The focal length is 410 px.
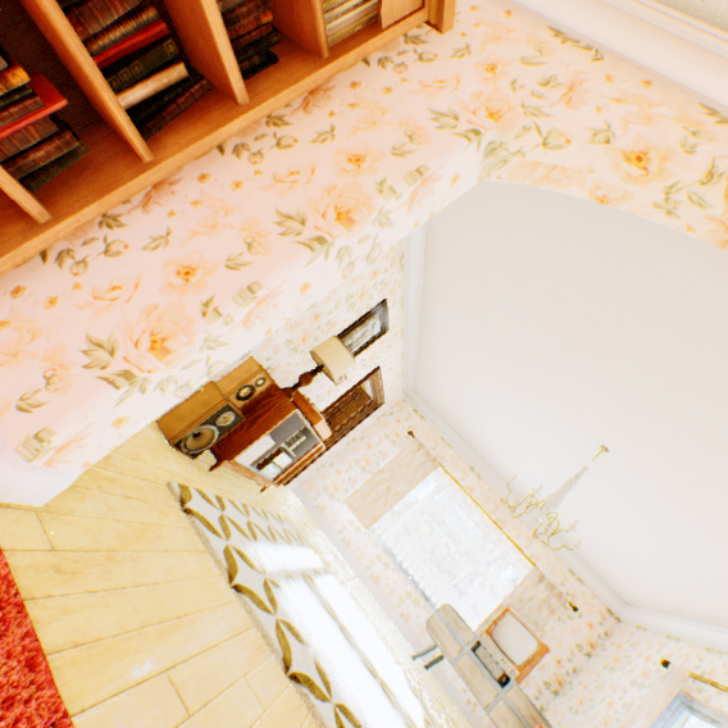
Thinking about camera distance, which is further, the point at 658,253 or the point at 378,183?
the point at 658,253

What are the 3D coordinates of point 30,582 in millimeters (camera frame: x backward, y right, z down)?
(-1220, -988, 651)

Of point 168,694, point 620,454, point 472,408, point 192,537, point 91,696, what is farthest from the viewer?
point 472,408

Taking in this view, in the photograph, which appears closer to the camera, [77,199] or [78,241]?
[77,199]

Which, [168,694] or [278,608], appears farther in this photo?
[278,608]

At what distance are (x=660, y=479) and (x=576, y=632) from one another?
177 inches

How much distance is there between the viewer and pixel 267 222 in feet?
5.34

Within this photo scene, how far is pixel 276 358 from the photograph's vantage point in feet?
14.4

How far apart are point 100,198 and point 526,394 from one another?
14.9ft

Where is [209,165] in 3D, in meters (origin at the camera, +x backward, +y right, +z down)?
(-1.79, -0.65, -0.83)

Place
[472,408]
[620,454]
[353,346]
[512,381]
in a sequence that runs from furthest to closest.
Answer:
[472,408], [353,346], [512,381], [620,454]

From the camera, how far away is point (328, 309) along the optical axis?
14.5 feet

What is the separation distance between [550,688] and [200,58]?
878 centimetres

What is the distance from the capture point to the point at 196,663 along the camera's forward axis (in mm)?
1595

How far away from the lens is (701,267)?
2.32m

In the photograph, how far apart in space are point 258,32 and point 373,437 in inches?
289

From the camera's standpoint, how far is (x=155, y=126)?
158 cm

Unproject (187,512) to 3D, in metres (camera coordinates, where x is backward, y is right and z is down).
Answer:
(-2.58, -1.10, 0.94)

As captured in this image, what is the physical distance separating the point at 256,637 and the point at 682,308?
3.23m

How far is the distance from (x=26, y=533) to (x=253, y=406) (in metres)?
2.65

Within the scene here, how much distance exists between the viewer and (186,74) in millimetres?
1545

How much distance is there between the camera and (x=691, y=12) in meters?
1.74

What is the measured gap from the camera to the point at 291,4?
167 centimetres
